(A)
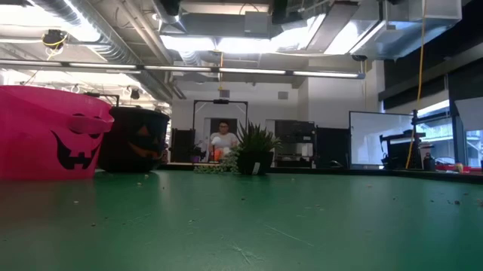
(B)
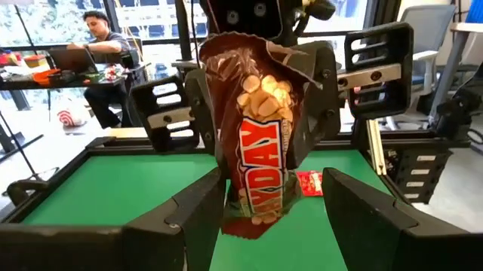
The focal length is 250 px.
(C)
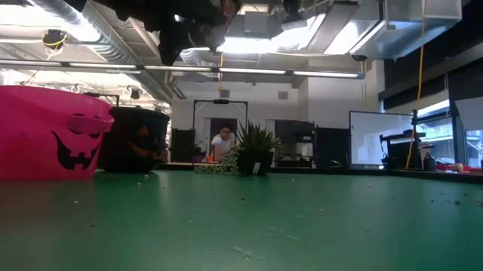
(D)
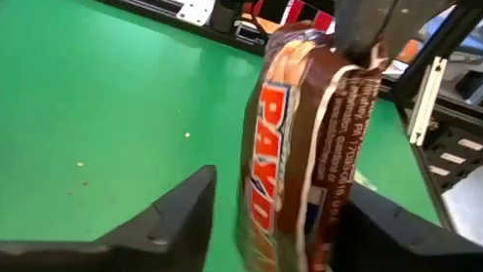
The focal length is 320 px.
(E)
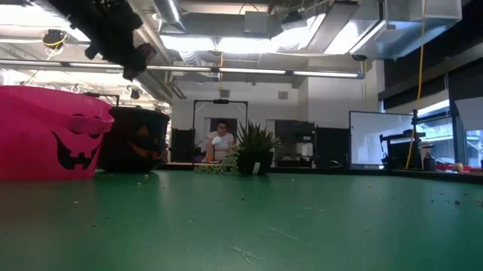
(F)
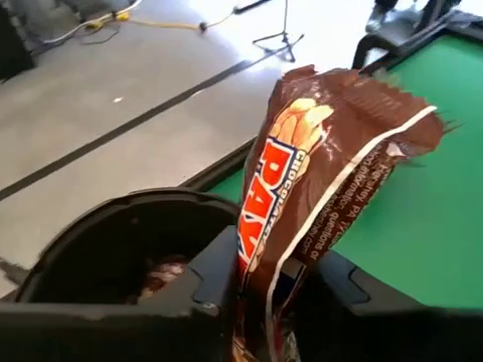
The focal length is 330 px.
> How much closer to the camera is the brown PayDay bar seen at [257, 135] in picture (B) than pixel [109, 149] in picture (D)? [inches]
9.2 inches
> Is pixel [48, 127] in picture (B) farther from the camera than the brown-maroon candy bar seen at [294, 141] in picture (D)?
yes
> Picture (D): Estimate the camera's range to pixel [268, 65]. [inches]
about 3.3 inches
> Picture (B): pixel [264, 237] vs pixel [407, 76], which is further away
pixel [264, 237]
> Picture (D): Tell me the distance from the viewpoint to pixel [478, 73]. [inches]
about 92.5 inches
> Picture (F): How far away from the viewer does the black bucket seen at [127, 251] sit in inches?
about 10.4 inches
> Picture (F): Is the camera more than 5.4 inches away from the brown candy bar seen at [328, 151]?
no
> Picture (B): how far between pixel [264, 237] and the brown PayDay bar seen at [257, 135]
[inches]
about 13.5 inches
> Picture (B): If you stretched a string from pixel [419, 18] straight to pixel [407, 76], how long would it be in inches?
about 102.9 inches
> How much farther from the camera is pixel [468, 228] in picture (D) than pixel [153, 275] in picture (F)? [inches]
55.9 inches
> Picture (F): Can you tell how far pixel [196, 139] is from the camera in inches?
about 67.8 inches
